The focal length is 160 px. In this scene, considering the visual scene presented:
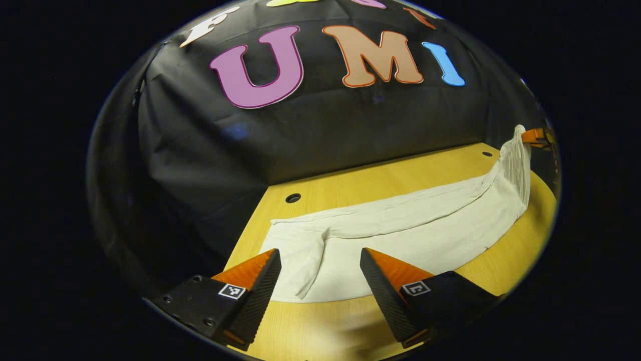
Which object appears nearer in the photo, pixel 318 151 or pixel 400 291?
pixel 400 291

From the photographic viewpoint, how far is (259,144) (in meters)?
0.512

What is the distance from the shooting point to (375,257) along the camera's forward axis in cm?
12.0

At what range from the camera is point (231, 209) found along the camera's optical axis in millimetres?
602

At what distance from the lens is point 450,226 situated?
0.238m

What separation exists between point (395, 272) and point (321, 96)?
1.668 ft

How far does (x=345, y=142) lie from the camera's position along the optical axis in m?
0.534

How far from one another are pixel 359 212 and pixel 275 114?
1.347ft

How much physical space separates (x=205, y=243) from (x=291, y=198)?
0.526 m

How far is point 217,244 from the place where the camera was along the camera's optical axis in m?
0.608

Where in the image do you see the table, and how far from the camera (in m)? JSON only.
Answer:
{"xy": [360, 185], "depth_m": 0.490}

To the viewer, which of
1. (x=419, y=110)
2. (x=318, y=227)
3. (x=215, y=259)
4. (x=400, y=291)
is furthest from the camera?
(x=215, y=259)

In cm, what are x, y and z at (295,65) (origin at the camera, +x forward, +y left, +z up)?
(34.9, 7.3, 39.8)

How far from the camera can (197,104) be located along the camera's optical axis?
0.361 metres

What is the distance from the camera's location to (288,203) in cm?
50.3

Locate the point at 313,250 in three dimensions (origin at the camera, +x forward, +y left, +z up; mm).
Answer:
(295, 13, -151)

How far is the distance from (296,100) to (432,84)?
21.39 inches

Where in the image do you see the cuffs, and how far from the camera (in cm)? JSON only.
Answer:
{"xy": [295, 250], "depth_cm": 31.0}

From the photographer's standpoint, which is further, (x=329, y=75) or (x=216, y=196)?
(x=216, y=196)
